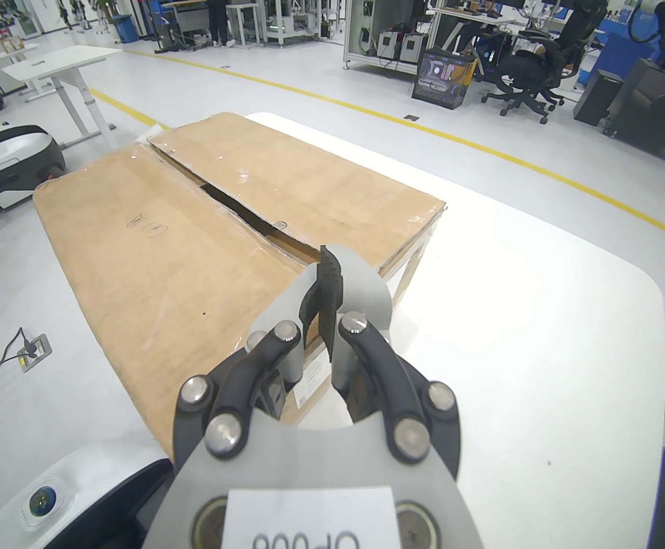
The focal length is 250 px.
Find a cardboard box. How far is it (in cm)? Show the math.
Position in the image: (176, 237)
Opposite edges: (91, 329), (345, 160)
Apparent size = √((345 - 91)² + (329 - 160)²) = 305 px
Real size ≈ 23.3 cm
Distance = focal length · real size / apparent size = 250 · 23.3 / 305 = 19.1 cm
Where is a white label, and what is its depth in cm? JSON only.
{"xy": [349, 517], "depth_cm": 4.6}
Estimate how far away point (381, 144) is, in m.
1.897
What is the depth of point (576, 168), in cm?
181.8
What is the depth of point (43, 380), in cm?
83.1
